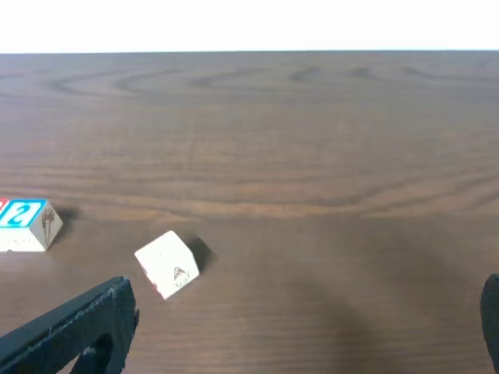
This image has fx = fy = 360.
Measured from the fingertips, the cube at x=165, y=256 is 18.1 centimeters away.
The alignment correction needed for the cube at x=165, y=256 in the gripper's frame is 9.6 centimeters left and 8.3 centimeters down.
